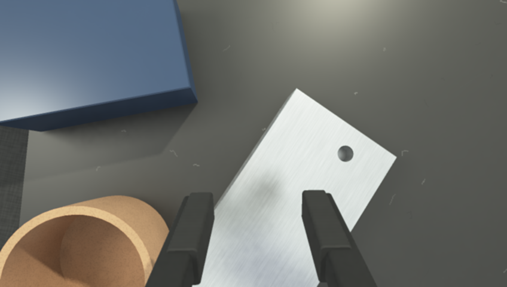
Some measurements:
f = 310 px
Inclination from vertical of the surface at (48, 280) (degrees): 1 deg
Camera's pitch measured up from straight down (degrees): 6 deg
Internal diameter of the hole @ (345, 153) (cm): 1.2 centimetres
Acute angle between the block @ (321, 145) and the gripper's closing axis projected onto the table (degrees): 55 deg
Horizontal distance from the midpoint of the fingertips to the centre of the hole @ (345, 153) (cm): 7.6 centimetres
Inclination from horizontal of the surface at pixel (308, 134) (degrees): 0 deg
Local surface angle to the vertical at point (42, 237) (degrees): 1 deg
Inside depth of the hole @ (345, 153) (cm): 1.5 centimetres
